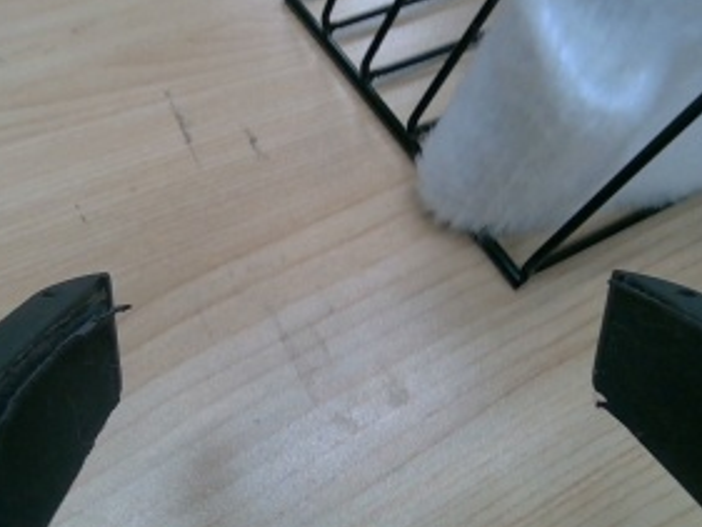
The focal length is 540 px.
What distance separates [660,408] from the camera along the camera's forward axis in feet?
0.28

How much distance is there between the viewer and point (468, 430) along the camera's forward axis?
0.15 meters

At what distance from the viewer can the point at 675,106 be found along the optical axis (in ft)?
0.44

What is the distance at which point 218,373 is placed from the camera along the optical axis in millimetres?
152

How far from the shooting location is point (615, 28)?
0.12 metres

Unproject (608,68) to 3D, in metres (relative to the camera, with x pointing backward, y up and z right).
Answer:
(-0.124, 0.043, 0.056)

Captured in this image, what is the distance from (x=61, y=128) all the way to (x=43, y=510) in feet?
0.54

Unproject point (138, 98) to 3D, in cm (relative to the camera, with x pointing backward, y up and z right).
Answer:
(-20.0, 6.3, -8.2)

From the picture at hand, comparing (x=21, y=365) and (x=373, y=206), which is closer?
(x=21, y=365)

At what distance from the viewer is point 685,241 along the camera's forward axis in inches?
7.23

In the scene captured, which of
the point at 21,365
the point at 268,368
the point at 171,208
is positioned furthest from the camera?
the point at 171,208

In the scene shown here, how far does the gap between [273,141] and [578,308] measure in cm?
11.5

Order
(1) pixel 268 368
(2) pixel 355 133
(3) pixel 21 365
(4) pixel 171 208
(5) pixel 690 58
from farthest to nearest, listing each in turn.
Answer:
(2) pixel 355 133 > (4) pixel 171 208 > (1) pixel 268 368 > (5) pixel 690 58 > (3) pixel 21 365

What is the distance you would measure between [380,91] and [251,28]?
0.06 m

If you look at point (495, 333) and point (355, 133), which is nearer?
point (495, 333)

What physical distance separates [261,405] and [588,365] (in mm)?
93

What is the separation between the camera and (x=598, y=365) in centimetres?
10.1

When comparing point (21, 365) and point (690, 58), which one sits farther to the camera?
point (690, 58)

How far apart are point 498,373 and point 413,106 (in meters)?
0.10

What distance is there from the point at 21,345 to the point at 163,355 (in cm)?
9.1

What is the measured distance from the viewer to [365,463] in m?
0.14

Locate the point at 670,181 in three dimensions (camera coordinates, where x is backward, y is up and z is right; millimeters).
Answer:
(-188, 27, 104)

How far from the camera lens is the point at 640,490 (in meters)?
0.14
